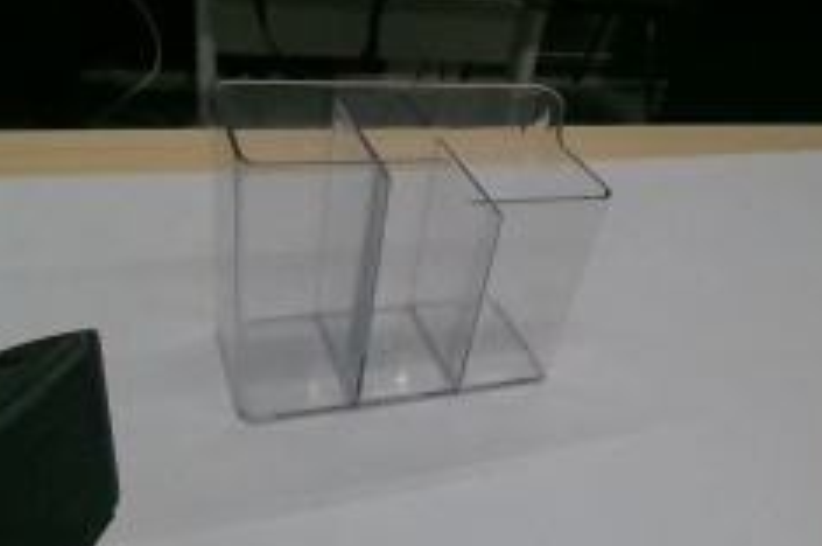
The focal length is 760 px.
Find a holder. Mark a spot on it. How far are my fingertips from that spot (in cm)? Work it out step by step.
Where the fingertips would meet: at (495, 400), depth ≈ 11.4 cm
Holder: at (411, 204), depth ≈ 24.2 cm
Forward = object depth - fingertip depth = 24.2 - 11.4 = 12.8 cm
Right of the fingertips ≈ -1.6 cm
Down from the fingertips ≈ -5.4 cm
Straight-line distance = sqrt(forward^2 + right^2 + down^2) = sqrt(12.8^2 + (-1.6)^2 + (-5.4)^2) = 14.0 cm
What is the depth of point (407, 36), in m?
1.686
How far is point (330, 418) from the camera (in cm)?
27.9
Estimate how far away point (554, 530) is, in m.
0.254
